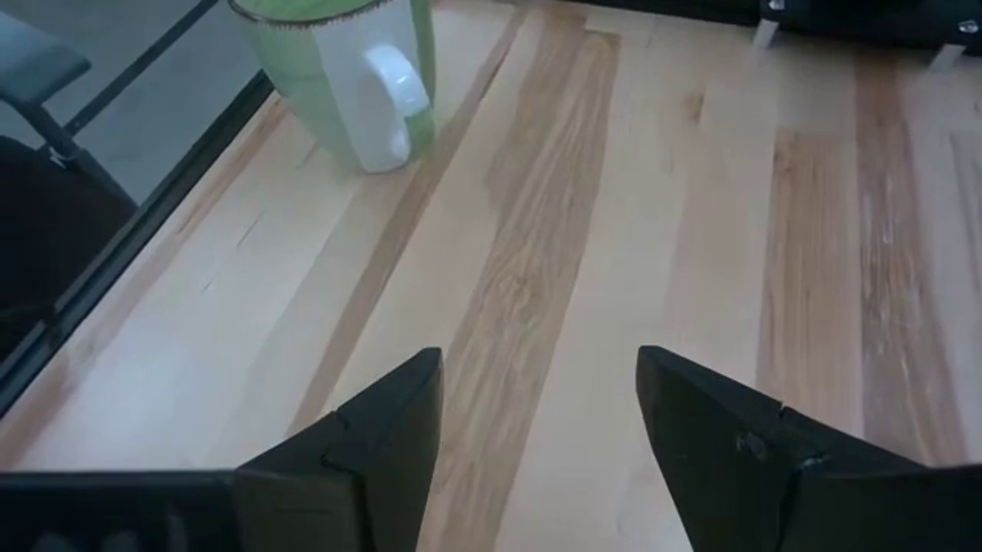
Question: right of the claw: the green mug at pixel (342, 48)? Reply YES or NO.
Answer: NO.

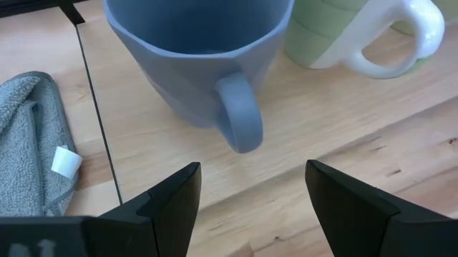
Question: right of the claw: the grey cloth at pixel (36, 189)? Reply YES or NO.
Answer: NO.

